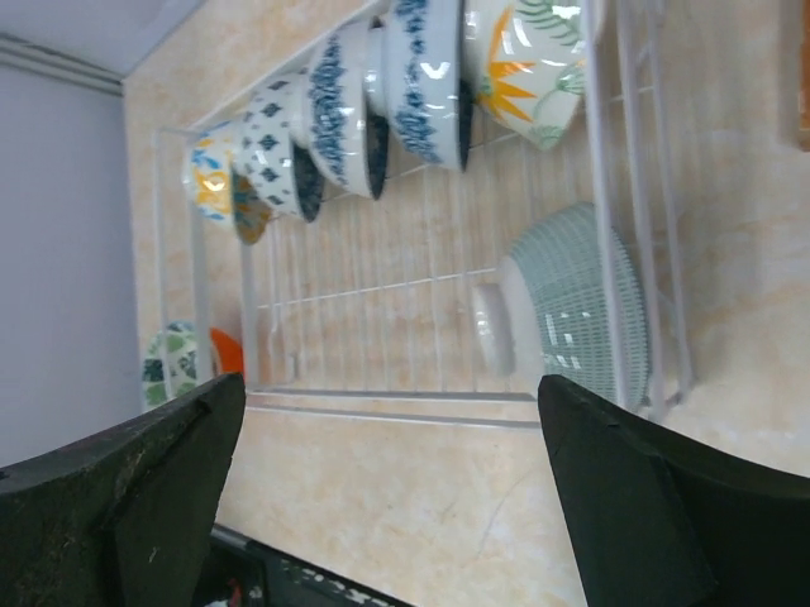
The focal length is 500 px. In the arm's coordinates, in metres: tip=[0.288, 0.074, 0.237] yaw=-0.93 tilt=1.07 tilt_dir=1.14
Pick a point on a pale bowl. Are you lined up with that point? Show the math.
Pale bowl: at (576, 310)
Going straight down, the gripper lands at: (537, 354)
Error right in the picture ≈ 0.019 m
Error up in the picture ≈ 0.020 m
Picture right, in the arm's axes = (cos(yaw), sin(yaw)) = (cos(-0.93), sin(-0.93)) = (0.598, -0.802)
Picture up, in the arm's axes = (-sin(yaw), cos(yaw)) = (0.802, 0.598)
Move = error right × picture right + error up × picture up = 0.019 × (0.598, -0.802) + 0.020 × (0.802, 0.598) = (0.027, -0.003) m
Target = tip + move = (0.288, 0.074) + (0.027, -0.003) = (0.315, 0.071) m
Length of the move = √(0.027² + (-0.003)²) = 0.027 m
Lined up (within 0.02 m)? 0.027 ≥ 0.02, so no
